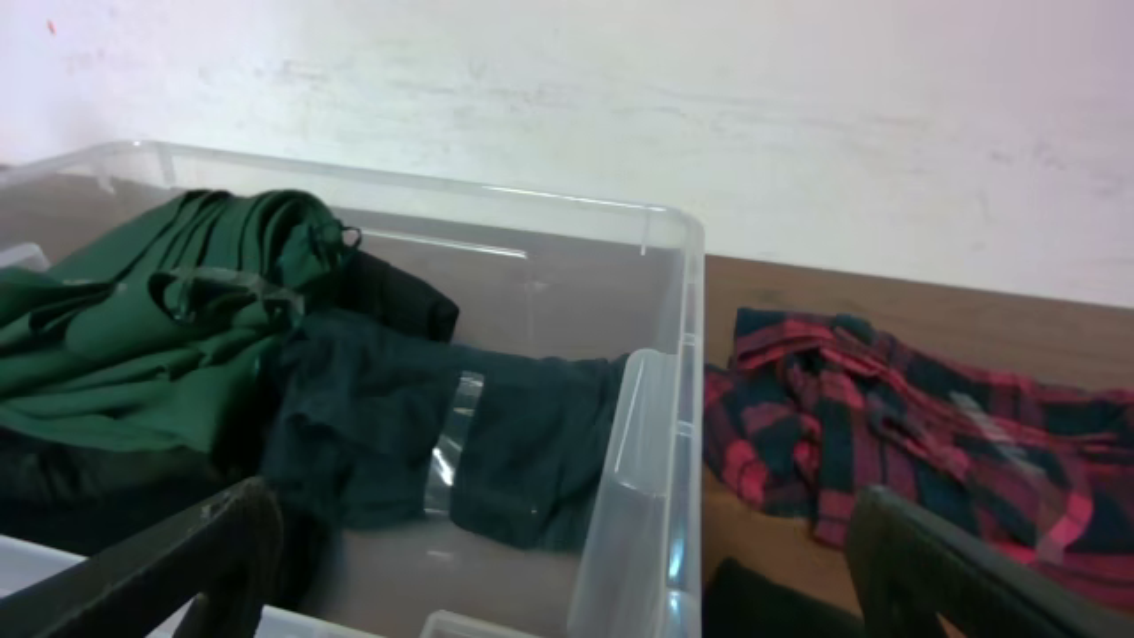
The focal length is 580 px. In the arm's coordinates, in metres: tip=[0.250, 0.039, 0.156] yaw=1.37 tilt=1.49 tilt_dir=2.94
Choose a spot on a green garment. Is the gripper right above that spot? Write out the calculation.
Green garment: pixel (139, 328)
Spot straight below the gripper: below the picture
Gap right in the picture: about -0.184 m
Gap up in the picture: about 0.148 m
Picture right, in the arm's axes = (cos(yaw), sin(yaw)) = (cos(1.37), sin(1.37)) = (0.199, 0.980)
Picture up, in the arm's axes = (-sin(yaw), cos(yaw)) = (-0.980, 0.199)
Move = gap right * picture right + gap up * picture up = -0.184 * (0.199, 0.980) + 0.148 * (-0.980, 0.199) = (-0.182, -0.151) m
New position = tip + move = (0.250, 0.039) + (-0.182, -0.151) = (0.068, -0.112) m
Length of the move = sqrt((-0.182)^2 + (-0.151)^2) = 0.236 m
Lined up (within 0.02 m)? 0.236 >= 0.02, so no
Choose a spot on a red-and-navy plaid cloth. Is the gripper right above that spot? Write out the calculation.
Red-and-navy plaid cloth: pixel (840, 413)
Spot straight below the gripper: below the picture
Gap right in the picture: about 0.149 m
Gap up in the picture: about 0.174 m
Picture right, in the arm's axes = (cos(yaw), sin(yaw)) = (cos(1.37), sin(1.37)) = (0.199, 0.980)
Picture up, in the arm's axes = (-sin(yaw), cos(yaw)) = (-0.980, 0.199)
Move = gap right * picture right + gap up * picture up = 0.149 * (0.199, 0.980) + 0.174 * (-0.980, 0.199) = (-0.141, 0.181) m
New position = tip + move = (0.250, 0.039) + (-0.141, 0.181) = (0.109, 0.220) m
Length of the move = sqrt((-0.141)^2 + 0.181^2) = 0.229 m
Lined up (within 0.02 m)? 0.229 >= 0.02, so no
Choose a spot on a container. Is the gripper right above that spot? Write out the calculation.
Container: pixel (569, 272)
Spot straight below the gripper: below the picture
Gap right in the picture: about 0.005 m
Gap up in the picture: about 0.251 m
Picture right, in the arm's axes = (cos(yaw), sin(yaw)) = (cos(1.37), sin(1.37)) = (0.199, 0.980)
Picture up, in the arm's axes = (-sin(yaw), cos(yaw)) = (-0.980, 0.199)
Move = gap right * picture right + gap up * picture up = 0.005 * (0.199, 0.980) + 0.251 * (-0.980, 0.199) = (-0.245, 0.055) m
New position = tip + move = (0.250, 0.039) + (-0.245, 0.055) = (0.005, 0.094) m
Length of the move = sqrt((-0.245)^2 + 0.055^2) = 0.251 m
Lined up (within 0.02 m)? 0.251 >= 0.02, so no
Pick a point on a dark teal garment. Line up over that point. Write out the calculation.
Dark teal garment: pixel (367, 380)
Spot straight below the gripper: below the picture
Gap right in the picture: about -0.094 m
Gap up in the picture: about 0.165 m
Picture right, in the arm's axes = (cos(yaw), sin(yaw)) = (cos(1.37), sin(1.37)) = (0.199, 0.980)
Picture up, in the arm's axes = (-sin(yaw), cos(yaw)) = (-0.980, 0.199)
Move = gap right * picture right + gap up * picture up = -0.094 * (0.199, 0.980) + 0.165 * (-0.980, 0.199) = (-0.180, -0.059) m
New position = tip + move = (0.250, 0.039) + (-0.180, -0.059) = (0.070, -0.020) m
Length of the move = sqrt((-0.180)^2 + (-0.059)^2) = 0.189 m
Already lined up (within 0.02 m)? 0.189 >= 0.02, so no
